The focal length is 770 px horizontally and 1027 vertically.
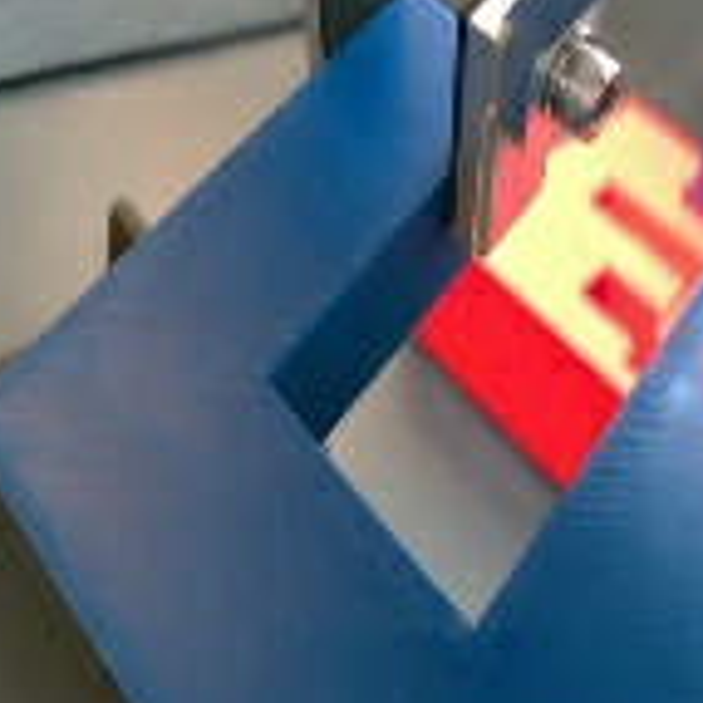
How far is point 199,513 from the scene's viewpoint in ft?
0.374

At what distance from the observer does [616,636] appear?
0.342 feet

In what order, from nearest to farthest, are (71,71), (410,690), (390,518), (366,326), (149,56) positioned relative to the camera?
(410,690) → (366,326) → (390,518) → (71,71) → (149,56)

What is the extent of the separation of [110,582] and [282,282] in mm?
44

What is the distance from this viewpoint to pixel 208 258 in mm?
133

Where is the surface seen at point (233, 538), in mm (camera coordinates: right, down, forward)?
(-17, 20, 112)

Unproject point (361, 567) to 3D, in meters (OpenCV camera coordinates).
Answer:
(0.001, 0.023, 0.110)

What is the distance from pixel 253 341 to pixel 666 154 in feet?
1.377

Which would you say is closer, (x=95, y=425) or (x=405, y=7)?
(x=95, y=425)

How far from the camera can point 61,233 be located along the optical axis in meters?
0.361

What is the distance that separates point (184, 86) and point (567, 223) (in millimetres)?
240

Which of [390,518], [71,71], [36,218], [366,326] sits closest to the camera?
[366,326]

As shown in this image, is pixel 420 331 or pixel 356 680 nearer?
pixel 356 680

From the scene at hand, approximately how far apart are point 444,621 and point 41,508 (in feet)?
0.198

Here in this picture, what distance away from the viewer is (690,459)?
0.114m

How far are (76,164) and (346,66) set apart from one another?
283 mm

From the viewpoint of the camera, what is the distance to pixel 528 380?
0.345m

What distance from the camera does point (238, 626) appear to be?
0.107m

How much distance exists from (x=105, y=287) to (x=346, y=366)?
0.043 m

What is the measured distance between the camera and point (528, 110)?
126 mm

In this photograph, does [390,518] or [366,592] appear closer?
[366,592]

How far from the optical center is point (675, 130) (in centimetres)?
56.5

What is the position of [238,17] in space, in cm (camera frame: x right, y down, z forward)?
(-7.7, -17.2, 51.9)
